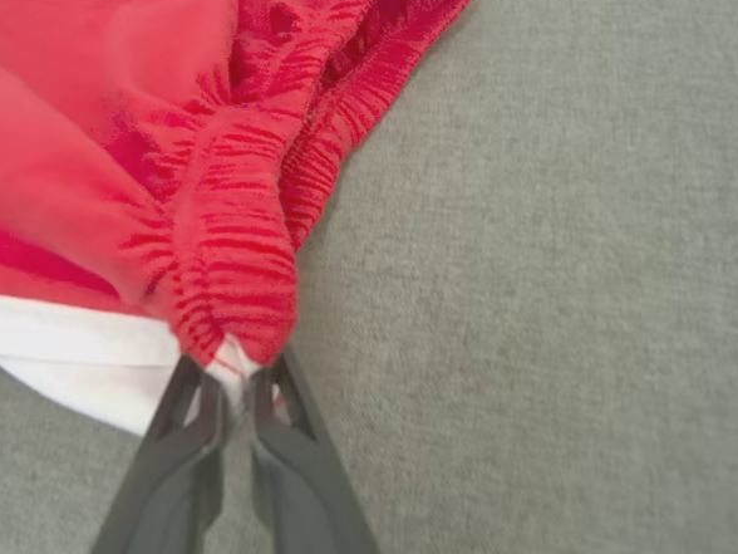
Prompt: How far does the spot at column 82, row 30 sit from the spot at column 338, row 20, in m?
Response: 0.083 m or so.

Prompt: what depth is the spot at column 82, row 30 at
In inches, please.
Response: Approximately 7.2 in.

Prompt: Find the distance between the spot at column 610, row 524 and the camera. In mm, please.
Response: About 127 mm from the camera.

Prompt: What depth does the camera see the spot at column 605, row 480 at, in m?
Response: The spot at column 605, row 480 sits about 0.131 m away.

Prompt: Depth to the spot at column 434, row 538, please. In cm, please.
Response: Estimated at 12.5 cm.

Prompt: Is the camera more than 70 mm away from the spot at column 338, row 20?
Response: yep

